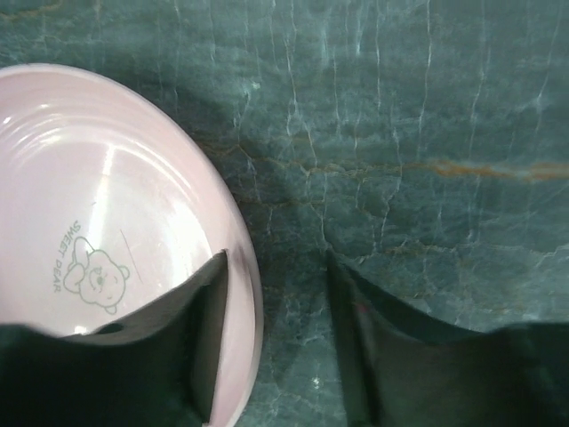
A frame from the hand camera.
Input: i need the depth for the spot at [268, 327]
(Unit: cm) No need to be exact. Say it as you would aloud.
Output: Seventeen centimetres
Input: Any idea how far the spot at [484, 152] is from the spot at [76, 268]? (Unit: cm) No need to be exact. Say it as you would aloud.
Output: Twenty centimetres
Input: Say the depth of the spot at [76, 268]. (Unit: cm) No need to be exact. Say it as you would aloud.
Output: Eighteen centimetres
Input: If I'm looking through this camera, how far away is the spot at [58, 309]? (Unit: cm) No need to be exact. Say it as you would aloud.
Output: Nineteen centimetres
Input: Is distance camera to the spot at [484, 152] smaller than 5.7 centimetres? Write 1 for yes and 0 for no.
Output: 0
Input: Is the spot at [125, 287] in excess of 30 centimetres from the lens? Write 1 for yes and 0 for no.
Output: 0
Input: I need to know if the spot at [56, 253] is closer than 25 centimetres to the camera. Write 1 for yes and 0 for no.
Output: 1
